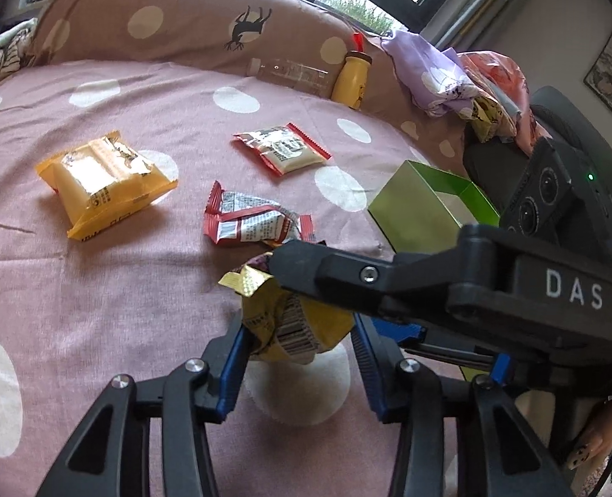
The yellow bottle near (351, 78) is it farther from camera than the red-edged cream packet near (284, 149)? yes
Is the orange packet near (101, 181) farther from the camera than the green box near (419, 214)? no
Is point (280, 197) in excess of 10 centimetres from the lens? yes
